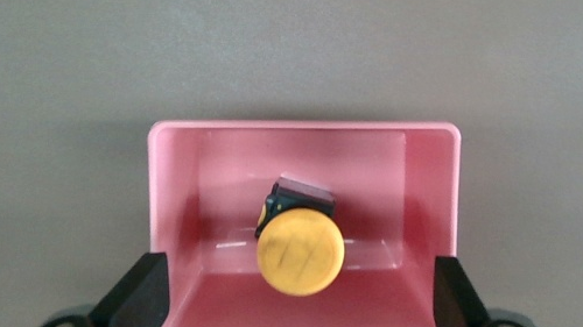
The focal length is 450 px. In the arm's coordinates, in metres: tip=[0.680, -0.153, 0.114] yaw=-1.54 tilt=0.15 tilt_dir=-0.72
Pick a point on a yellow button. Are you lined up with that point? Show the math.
Yellow button: pixel (300, 246)
Spot straight below the gripper: (302, 239)
Gap right in the picture ≈ -0.001 m
Gap up in the picture ≈ -0.003 m
Picture right, in the arm's axes = (cos(yaw), sin(yaw)) = (cos(-1.54), sin(-1.54)) = (0.031, -1.000)
Picture up, in the arm's axes = (-sin(yaw), cos(yaw)) = (1.000, 0.031)
Move = gap right * picture right + gap up * picture up = -0.001 * (0.031, -1.000) + (-0.003) * (1.000, 0.031) = (-0.003, 0.001) m
Target = tip + move = (0.680, -0.153) + (-0.003, 0.001) = (0.677, -0.152) m
Distance to move = sqrt((-0.003)^2 + 0.001^2) = 0.003 m
Lined up (within 0.02 m)? 0.003 < 0.02, so yes
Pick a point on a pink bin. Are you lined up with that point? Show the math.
Pink bin: pixel (391, 173)
Spot straight below the gripper: (302, 239)
Gap right in the picture ≈ 0.058 m
Gap up in the picture ≈ 0.014 m
Picture right, in the arm's axes = (cos(yaw), sin(yaw)) = (cos(-1.54), sin(-1.54)) = (0.031, -1.000)
Picture up, in the arm's axes = (-sin(yaw), cos(yaw)) = (1.000, 0.031)
Move = gap right * picture right + gap up * picture up = 0.058 * (0.031, -1.000) + 0.014 * (1.000, 0.031) = (0.016, -0.058) m
Target = tip + move = (0.680, -0.153) + (0.016, -0.058) = (0.696, -0.211) m
Distance to move = sqrt(0.016^2 + (-0.058)^2) = 0.060 m
Lined up (within 0.02 m)? 0.060 >= 0.02, so no
